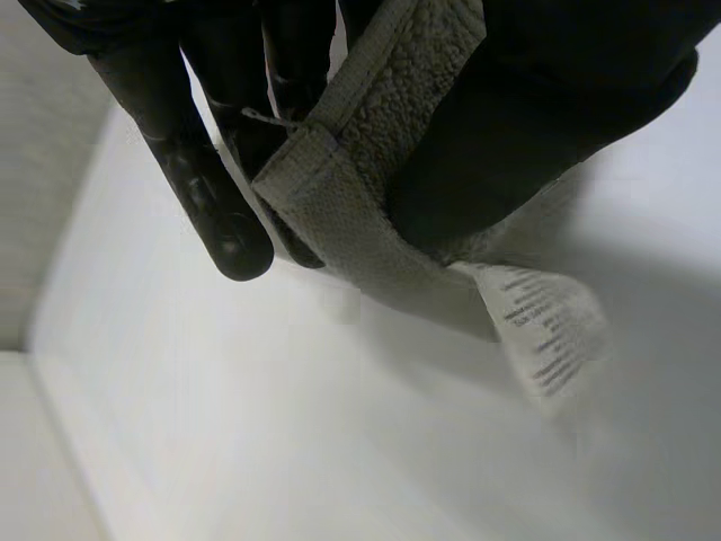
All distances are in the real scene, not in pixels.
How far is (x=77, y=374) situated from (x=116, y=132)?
0.30m

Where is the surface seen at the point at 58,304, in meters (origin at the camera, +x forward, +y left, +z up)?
(0.549, 0.380, -0.038)

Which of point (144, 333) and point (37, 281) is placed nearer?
point (144, 333)

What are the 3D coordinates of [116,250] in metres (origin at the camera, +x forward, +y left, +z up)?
(0.479, 0.267, 0.026)

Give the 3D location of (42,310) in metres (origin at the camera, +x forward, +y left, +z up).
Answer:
(0.580, 0.422, -0.048)

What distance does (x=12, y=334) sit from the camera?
630mm

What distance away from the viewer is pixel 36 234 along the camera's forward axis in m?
0.62

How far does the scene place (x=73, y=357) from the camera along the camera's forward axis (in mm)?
499

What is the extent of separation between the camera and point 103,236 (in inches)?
20.05

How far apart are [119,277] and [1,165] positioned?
284mm

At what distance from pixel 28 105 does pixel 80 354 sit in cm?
34.4

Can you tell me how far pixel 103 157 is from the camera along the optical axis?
564 millimetres

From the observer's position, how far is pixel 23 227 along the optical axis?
1.995 ft

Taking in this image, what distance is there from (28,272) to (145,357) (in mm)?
367

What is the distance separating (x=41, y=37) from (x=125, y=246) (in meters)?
0.33

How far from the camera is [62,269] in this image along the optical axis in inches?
22.14

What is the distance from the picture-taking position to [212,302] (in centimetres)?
35.7

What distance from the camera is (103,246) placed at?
0.50 meters

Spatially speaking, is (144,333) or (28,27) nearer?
(144,333)

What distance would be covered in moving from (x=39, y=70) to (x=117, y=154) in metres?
0.17
